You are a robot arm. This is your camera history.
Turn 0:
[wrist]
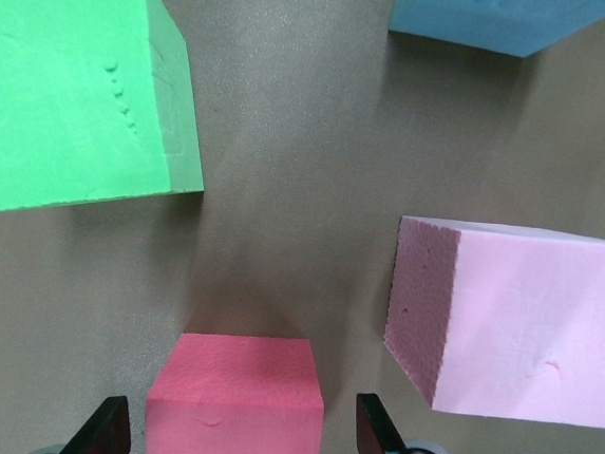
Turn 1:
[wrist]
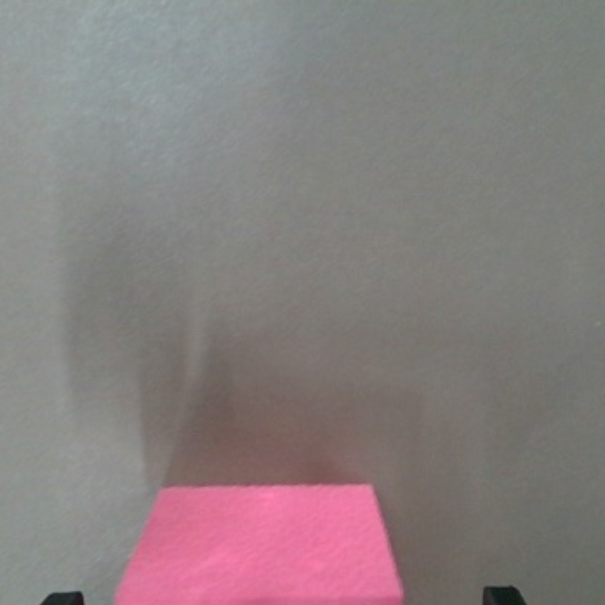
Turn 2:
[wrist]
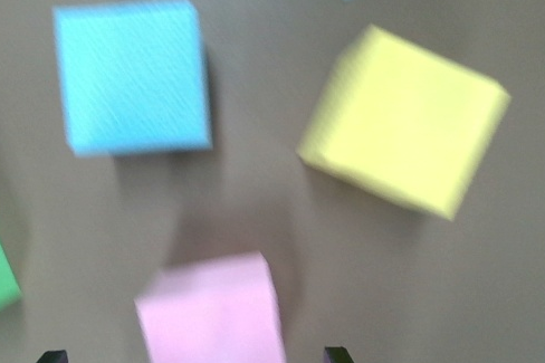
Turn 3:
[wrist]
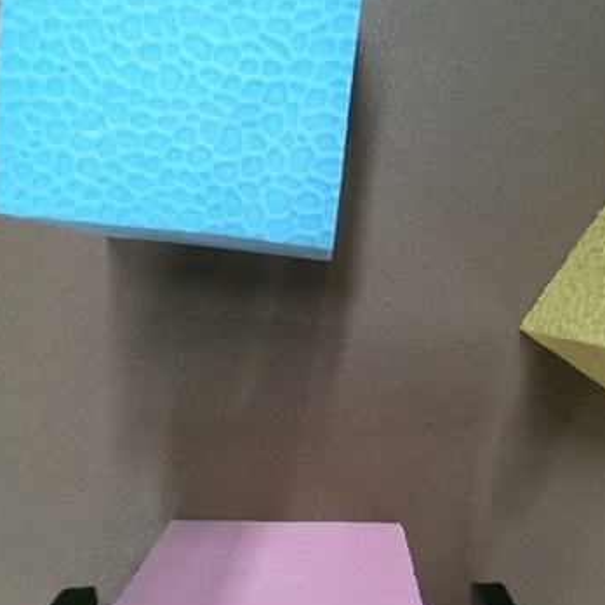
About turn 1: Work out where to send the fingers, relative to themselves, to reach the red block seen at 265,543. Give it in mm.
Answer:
4 mm left / 18 mm up / 8 mm back
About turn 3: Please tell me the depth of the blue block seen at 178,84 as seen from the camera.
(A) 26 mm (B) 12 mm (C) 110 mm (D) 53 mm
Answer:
C
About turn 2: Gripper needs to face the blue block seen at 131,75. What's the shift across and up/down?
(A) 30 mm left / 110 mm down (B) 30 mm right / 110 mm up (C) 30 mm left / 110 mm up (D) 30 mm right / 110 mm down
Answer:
C
